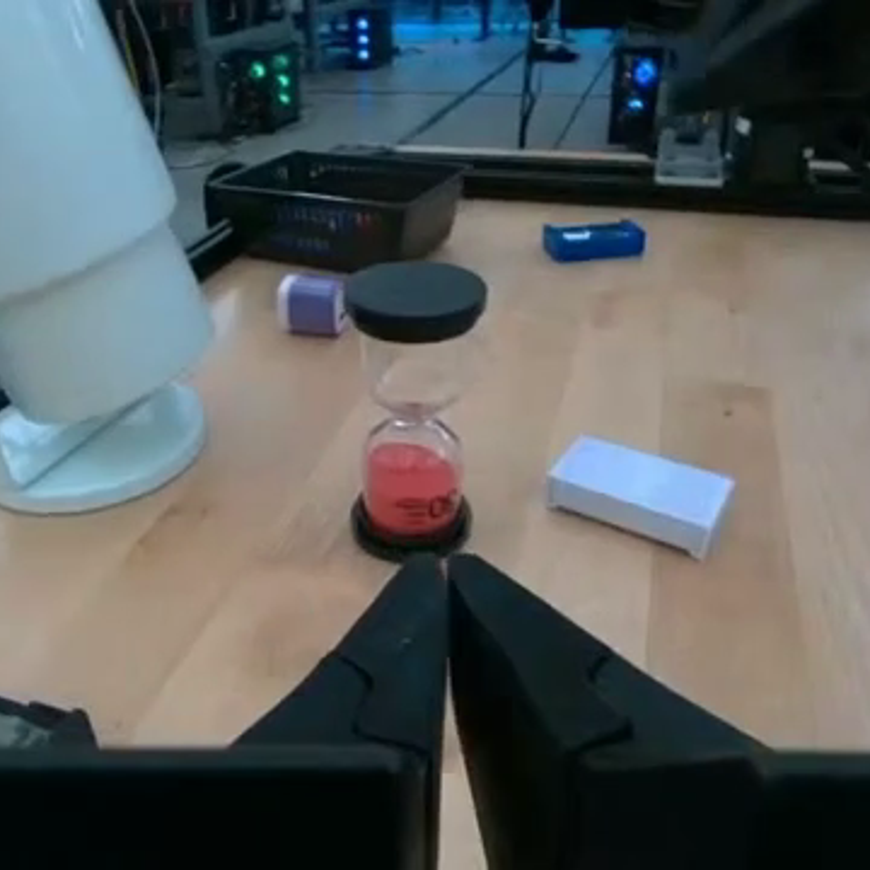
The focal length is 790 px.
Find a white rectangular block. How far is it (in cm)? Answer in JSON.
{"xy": [617, 484], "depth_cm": 29.1}
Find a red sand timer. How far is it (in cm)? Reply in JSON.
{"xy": [414, 300], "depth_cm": 24.0}
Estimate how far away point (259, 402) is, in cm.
38.8
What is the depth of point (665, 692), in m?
0.067
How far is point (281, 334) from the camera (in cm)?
45.3
